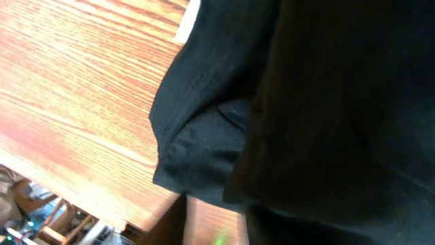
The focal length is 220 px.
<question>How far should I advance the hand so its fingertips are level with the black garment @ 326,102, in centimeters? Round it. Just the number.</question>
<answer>4</answer>
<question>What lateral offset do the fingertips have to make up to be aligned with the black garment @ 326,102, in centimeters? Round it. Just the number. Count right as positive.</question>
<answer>+6</answer>
